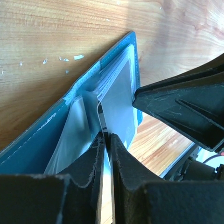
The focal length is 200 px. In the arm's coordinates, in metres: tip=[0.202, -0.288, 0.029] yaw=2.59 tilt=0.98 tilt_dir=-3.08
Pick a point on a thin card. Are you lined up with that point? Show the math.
Thin card: pixel (100, 114)
Going straight down, the gripper lands at: (84, 128)
Gap right in the image ≈ -0.009 m (measured in the arm's xy plane; from this camera angle, the point appears right of the landing spot)
Gap up in the image ≈ 0.021 m
Image right, in the arm's axes = (cos(yaw), sin(yaw)) = (cos(2.59), sin(2.59)) = (-0.852, 0.524)
Image up, in the arm's axes = (-sin(yaw), cos(yaw)) = (-0.524, -0.852)
Move = gap right · image right + gap up · image up = -0.009 · (-0.852, 0.524) + 0.021 · (-0.524, -0.852) = (-0.003, -0.023) m
New position = tip + move = (0.202, -0.288) + (-0.003, -0.023) = (0.199, -0.311) m
Distance to move = √((-0.003)² + (-0.023)²) = 0.023 m
Lined up (within 0.02 m)? 0.023 ≥ 0.02, so no
